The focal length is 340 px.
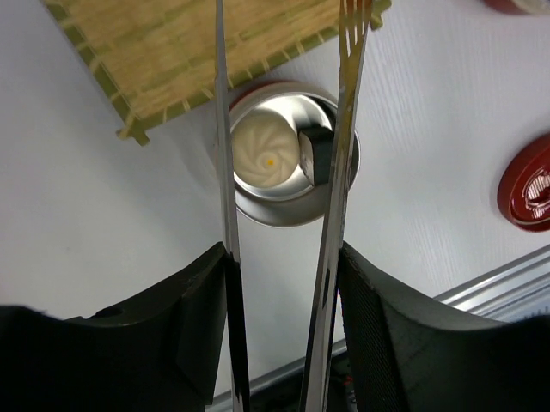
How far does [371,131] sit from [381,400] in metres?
0.268

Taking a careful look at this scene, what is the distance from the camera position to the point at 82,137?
269 millimetres

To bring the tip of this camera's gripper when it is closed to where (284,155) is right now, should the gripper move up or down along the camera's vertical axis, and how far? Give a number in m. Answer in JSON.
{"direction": "up", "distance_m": 0.059}

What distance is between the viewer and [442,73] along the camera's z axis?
0.301m

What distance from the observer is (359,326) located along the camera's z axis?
10.2 cm

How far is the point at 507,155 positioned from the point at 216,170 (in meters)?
0.306

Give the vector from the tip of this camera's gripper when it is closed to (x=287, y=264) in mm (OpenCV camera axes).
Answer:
(8, 44, 215)

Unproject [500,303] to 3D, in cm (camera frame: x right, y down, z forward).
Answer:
(30.7, 13.5, 46.1)

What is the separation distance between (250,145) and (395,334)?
0.680ft

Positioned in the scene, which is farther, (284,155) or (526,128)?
(526,128)

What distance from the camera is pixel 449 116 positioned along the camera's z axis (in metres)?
0.321

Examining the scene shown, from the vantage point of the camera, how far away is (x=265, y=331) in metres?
0.404

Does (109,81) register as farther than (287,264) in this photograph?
No

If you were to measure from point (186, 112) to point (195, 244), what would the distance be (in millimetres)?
133

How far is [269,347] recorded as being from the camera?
418 millimetres

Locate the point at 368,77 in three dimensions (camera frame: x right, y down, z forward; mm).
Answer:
(77, -112, 290)

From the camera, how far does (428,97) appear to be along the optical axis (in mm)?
308

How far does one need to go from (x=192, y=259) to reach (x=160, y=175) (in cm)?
9.4

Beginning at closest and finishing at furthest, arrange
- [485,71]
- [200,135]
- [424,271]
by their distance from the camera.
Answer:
1. [200,135]
2. [485,71]
3. [424,271]

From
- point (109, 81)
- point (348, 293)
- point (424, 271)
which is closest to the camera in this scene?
point (348, 293)

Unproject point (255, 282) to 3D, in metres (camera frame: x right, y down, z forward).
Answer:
(-0.026, 0.084, 0.368)

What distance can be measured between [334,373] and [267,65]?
0.394 m

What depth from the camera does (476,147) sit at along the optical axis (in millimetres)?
343

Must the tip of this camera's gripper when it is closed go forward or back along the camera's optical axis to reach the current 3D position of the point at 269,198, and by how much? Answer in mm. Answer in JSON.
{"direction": "forward", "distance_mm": 164}

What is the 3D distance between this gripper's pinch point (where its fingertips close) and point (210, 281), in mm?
46

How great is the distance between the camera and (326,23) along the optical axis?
25.2 cm

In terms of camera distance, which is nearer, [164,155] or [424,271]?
[164,155]
